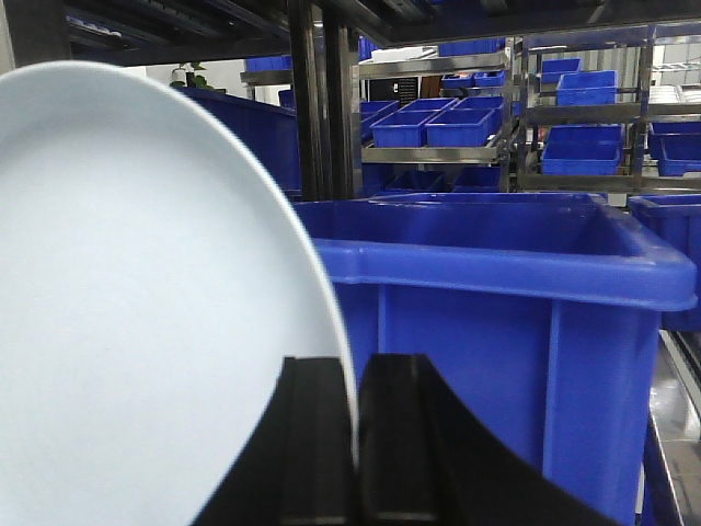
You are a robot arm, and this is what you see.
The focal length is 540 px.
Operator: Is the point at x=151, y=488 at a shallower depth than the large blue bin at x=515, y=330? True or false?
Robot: true
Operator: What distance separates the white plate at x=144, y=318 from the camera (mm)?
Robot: around 153 mm
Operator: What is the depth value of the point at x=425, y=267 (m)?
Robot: around 0.243 m
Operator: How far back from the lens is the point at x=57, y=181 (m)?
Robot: around 0.153 m
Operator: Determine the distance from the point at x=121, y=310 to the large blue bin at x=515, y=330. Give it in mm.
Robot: around 171 mm
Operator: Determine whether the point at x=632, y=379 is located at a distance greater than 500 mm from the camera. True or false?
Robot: false
